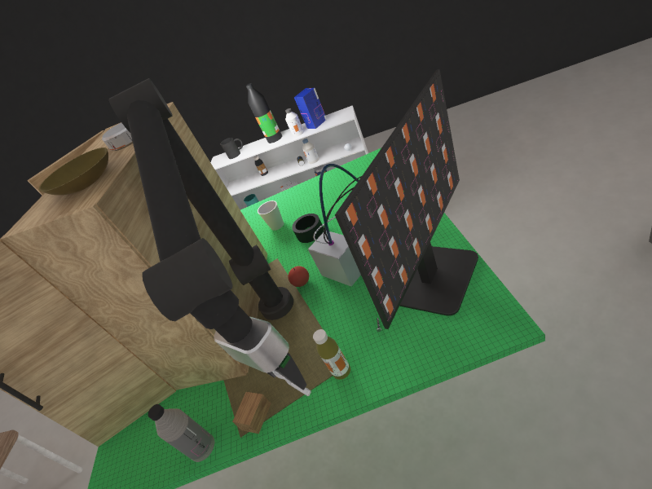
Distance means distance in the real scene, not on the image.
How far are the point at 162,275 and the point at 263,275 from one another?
0.604 meters

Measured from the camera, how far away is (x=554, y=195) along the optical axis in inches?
96.06

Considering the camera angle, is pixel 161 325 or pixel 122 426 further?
pixel 122 426

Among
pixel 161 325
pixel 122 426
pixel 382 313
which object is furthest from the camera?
pixel 122 426

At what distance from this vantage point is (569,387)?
64.50 inches

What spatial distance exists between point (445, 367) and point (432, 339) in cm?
7.8

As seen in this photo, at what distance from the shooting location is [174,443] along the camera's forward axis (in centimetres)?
87.0

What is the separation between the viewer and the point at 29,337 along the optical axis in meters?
0.857

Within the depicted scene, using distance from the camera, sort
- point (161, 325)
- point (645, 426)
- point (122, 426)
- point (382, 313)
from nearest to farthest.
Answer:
point (382, 313)
point (161, 325)
point (122, 426)
point (645, 426)

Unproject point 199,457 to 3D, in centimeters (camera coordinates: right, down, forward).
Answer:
(-28.9, 48.7, 92.1)

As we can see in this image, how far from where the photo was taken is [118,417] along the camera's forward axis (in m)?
1.053

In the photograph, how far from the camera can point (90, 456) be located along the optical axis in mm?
2246

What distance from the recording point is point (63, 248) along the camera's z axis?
2.546 feet

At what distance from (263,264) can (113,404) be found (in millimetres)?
519

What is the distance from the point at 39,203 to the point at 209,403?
24.13 inches

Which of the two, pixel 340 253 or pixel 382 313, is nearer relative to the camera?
pixel 382 313

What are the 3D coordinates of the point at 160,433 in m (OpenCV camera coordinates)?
(-0.349, 0.401, 0.853)

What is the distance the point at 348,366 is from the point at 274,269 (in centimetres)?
50.0

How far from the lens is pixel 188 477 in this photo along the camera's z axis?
0.917 m

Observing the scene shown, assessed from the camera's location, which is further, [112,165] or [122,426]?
[122,426]

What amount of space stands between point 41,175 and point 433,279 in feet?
3.439

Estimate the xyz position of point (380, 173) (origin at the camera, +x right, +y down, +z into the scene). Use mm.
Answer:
(102, -134, 756)

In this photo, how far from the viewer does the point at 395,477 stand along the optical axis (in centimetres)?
162.3
